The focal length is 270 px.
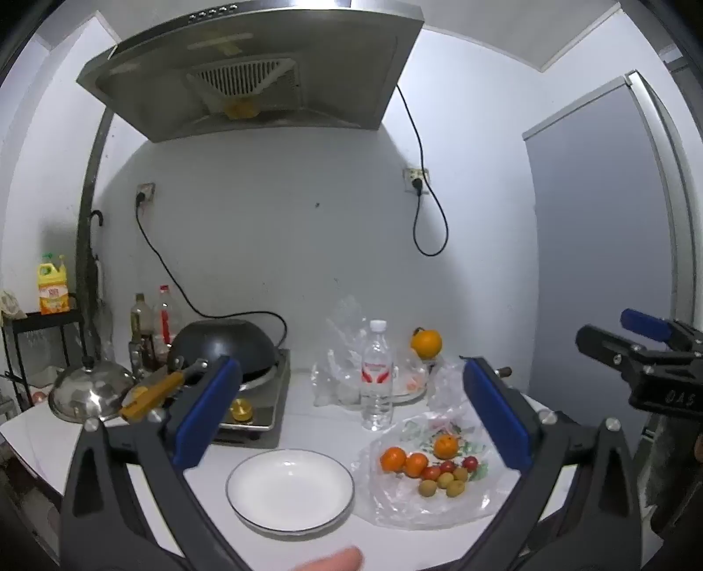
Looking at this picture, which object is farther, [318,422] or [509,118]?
[509,118]

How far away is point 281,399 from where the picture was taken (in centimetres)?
62.3

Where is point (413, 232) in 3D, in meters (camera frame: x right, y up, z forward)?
(0.214, 0.170, 0.864)

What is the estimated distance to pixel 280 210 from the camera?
0.822 meters

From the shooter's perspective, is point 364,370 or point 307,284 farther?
point 307,284

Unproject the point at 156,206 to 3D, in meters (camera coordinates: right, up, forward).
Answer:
(-0.707, 0.283, 0.773)

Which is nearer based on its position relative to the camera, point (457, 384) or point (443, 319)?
point (457, 384)

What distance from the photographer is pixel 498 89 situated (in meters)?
0.893

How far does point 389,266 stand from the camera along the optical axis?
0.859 m

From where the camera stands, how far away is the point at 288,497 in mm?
283

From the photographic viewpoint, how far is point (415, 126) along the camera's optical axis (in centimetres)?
85.6

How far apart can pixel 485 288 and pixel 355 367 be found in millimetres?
610

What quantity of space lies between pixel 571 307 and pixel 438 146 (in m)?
0.714

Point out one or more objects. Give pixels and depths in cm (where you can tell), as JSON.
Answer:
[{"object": "metal lid", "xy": [90, 391]}, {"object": "large orange", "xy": [425, 344], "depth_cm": 76.0}, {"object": "empty white plate", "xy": [290, 489], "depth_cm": 30.3}, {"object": "flat clear plastic bag", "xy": [440, 505]}, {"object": "water bottle", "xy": [377, 376]}, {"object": "upturned black wok", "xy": [224, 352]}]

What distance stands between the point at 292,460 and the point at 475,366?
39.1 cm

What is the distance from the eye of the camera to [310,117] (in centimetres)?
80.1

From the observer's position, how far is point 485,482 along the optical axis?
0.289 m

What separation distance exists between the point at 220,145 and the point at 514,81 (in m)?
1.454
